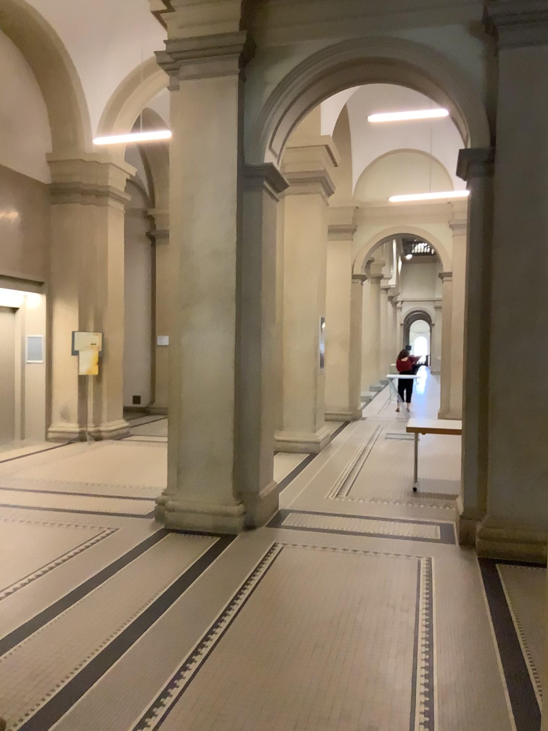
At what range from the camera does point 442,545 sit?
4.83 metres

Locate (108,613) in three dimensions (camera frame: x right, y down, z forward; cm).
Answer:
(-97, 152, 362)

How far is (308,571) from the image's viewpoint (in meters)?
4.33

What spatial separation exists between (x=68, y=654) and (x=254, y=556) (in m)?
1.69

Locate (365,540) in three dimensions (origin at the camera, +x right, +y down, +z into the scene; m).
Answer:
(0.75, 1.47, 4.92)

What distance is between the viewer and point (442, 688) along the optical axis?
2891 mm

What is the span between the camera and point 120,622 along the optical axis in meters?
3.51

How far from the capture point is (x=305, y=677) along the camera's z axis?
9.71 feet

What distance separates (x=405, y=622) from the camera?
355 cm

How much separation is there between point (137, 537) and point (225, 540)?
0.72 meters

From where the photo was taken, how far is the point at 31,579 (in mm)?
4074

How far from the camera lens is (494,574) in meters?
4.27

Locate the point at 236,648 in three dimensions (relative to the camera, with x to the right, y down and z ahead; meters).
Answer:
(-0.19, 1.54, 3.23)

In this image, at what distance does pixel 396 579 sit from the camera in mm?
4176
